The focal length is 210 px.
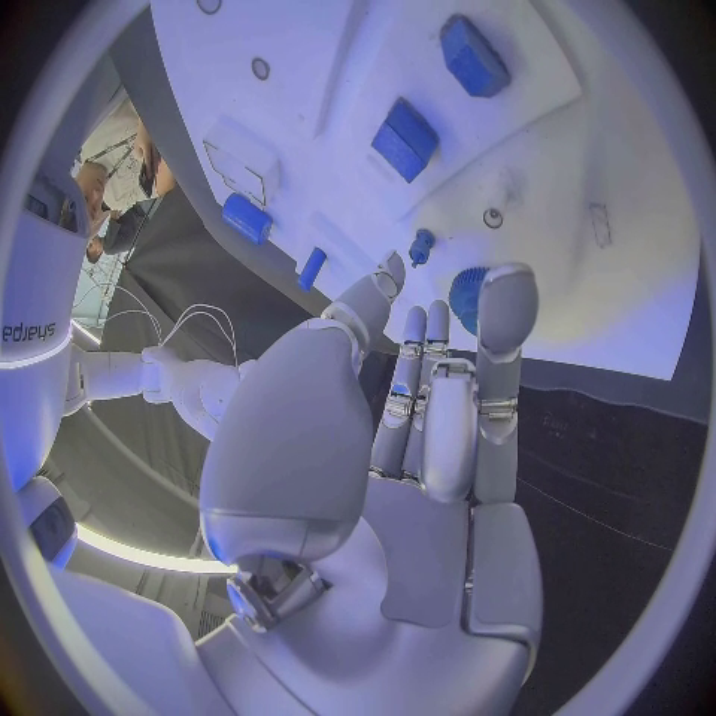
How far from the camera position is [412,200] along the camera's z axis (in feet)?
0.343

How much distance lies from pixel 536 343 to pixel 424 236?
5.23 inches

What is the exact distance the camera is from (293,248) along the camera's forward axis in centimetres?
27.0

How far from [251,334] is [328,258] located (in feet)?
3.068

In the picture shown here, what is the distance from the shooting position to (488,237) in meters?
0.100

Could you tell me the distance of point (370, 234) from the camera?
6.30 inches

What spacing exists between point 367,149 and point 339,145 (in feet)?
0.067

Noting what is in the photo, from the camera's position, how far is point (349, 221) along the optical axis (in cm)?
15.7

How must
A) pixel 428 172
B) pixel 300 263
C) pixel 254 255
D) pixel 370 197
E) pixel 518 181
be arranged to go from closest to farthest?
1. pixel 518 181
2. pixel 428 172
3. pixel 370 197
4. pixel 300 263
5. pixel 254 255

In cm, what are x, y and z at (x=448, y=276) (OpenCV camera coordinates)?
(7.2, -5.6, 15.6)

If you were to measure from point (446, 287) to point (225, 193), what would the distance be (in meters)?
0.300

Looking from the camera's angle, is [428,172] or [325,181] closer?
[428,172]

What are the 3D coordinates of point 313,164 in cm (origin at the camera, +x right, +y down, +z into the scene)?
(-3.4, -11.1, 11.7)

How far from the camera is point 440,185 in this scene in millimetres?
87

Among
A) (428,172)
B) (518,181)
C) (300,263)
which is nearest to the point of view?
(518,181)

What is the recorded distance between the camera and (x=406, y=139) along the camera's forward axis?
0.062 m

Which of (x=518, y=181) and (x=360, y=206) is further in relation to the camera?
(x=360, y=206)

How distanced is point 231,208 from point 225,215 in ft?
0.036

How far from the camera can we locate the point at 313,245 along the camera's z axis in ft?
0.697

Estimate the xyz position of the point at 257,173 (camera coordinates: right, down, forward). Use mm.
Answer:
(-81, -116, 121)

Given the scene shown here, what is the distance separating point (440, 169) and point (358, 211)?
0.255 feet

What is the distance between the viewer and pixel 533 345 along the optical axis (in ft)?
0.497

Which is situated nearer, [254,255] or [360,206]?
[360,206]
